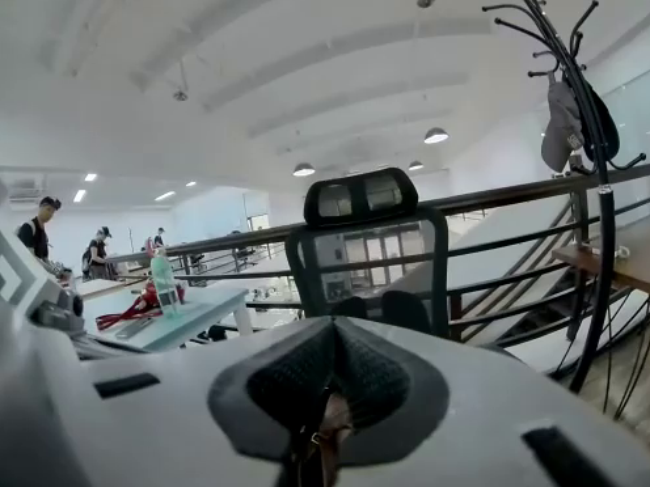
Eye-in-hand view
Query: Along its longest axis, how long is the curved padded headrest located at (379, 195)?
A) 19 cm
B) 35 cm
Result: B) 35 cm
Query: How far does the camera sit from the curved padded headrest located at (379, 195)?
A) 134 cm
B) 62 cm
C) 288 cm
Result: B) 62 cm
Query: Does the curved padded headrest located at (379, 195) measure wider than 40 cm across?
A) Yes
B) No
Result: B) No
